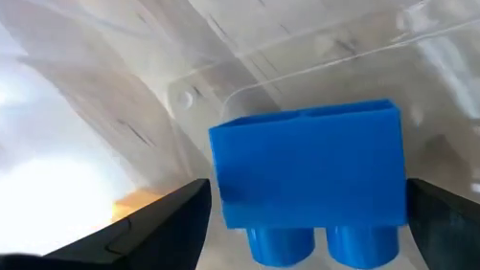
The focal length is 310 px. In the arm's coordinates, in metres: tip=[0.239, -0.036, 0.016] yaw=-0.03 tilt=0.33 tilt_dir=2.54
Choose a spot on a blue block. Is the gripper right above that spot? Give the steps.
Blue block: at (307, 176)
Going straight down, the gripper lands at: (311, 194)
Gap right in the image ≈ 0.002 m
Gap up in the image ≈ 0.010 m
Image right, in the arm's axes = (cos(yaw), sin(yaw)) = (cos(-0.03), sin(-0.03)) = (1.000, -0.030)
Image up, in the arm's axes = (-sin(yaw), cos(yaw)) = (0.030, 1.000)
Move = gap right × image right + gap up × image up = 0.002 × (1.000, -0.030) + 0.010 × (0.030, 1.000) = (0.002, 0.010) m
Target = tip + move = (0.239, -0.036) + (0.002, 0.010) = (0.241, -0.026) m
Distance to move = √(0.002² + 0.010²) = 0.010 m
Lined up (within 0.02 m)? 0.010 < 0.02, so yes
